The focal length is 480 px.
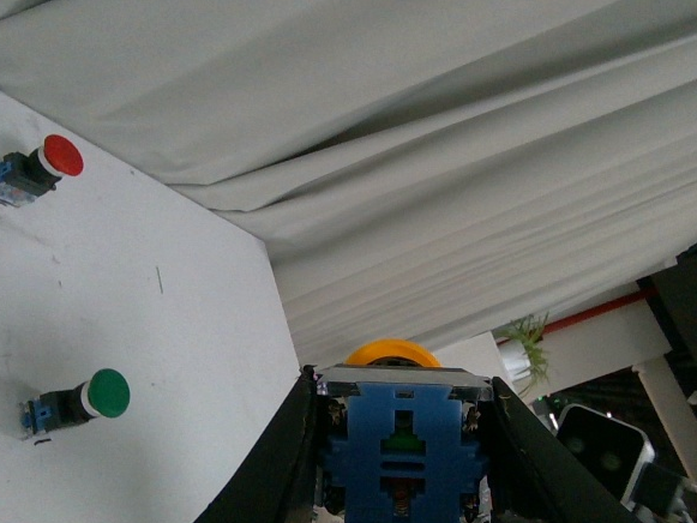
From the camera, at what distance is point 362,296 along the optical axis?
1170 mm

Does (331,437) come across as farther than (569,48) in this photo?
No

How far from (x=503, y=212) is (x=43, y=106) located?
0.791 metres

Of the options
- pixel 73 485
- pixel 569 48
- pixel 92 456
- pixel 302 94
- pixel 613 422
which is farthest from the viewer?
pixel 569 48

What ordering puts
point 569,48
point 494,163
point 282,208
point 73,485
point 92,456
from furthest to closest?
point 494,163, point 282,208, point 569,48, point 92,456, point 73,485

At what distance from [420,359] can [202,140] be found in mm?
548

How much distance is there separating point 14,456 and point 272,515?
0.383m

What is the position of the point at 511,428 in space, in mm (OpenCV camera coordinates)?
(28, 28, 80)

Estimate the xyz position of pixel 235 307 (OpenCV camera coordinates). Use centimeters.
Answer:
(-18.2, 7.5, 77.2)

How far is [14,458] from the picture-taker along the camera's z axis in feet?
1.129

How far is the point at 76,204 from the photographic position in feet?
1.671

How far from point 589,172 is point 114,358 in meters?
0.829

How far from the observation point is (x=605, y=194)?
110.3cm

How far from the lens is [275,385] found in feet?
2.657

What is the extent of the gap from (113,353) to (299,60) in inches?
14.31

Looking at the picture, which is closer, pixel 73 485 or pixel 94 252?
pixel 73 485

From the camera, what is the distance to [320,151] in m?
0.700

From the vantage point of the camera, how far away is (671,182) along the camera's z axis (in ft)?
3.726

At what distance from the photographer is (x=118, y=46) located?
436 millimetres

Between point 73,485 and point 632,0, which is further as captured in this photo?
point 632,0

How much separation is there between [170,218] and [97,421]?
33.0cm

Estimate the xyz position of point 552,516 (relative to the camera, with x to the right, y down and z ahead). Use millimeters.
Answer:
(28, 35, 65)

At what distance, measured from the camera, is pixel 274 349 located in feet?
2.815
